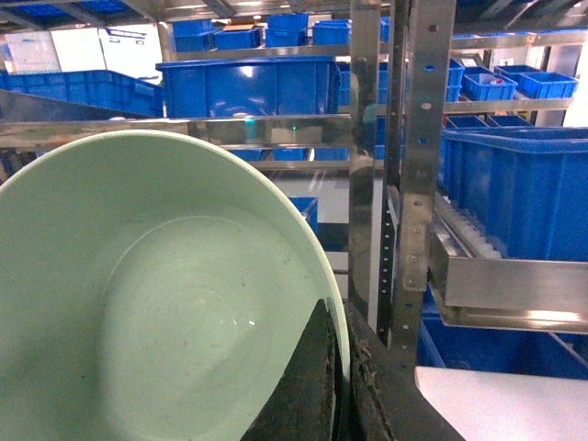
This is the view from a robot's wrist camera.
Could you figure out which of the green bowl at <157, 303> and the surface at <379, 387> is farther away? the green bowl at <157, 303>
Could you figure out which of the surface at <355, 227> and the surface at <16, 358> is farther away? the surface at <355, 227>
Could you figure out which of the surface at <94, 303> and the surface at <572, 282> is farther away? the surface at <572, 282>
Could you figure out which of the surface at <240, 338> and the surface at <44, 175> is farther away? the surface at <240, 338>
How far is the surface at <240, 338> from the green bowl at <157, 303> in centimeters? 3.4 centimetres
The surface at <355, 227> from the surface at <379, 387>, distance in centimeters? 55.8 centimetres
